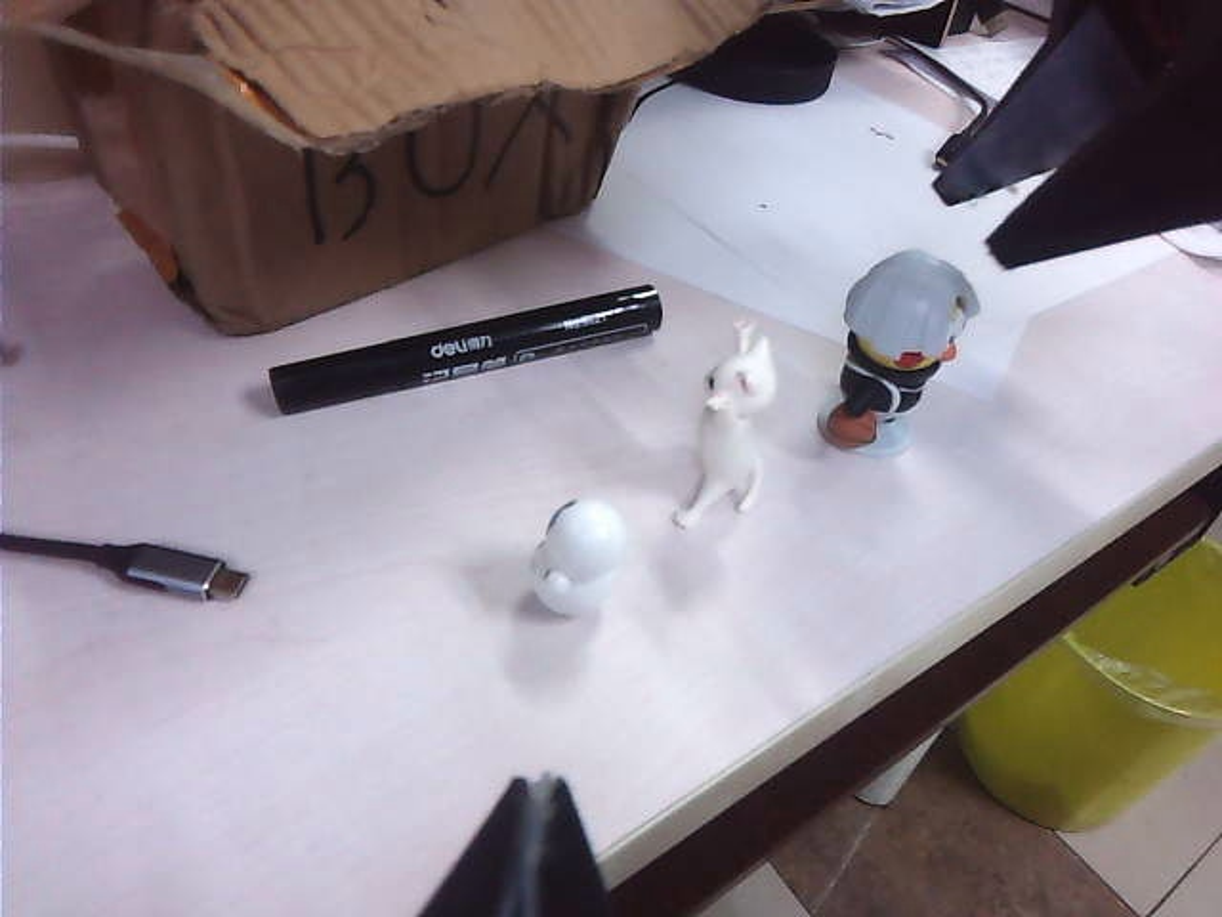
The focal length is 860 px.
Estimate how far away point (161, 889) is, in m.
0.176
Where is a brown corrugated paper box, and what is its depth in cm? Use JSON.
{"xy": [367, 119], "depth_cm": 19.1}
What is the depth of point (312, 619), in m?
0.225
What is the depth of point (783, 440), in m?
0.296
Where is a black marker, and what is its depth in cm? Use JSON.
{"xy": [558, 329], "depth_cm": 31.0}
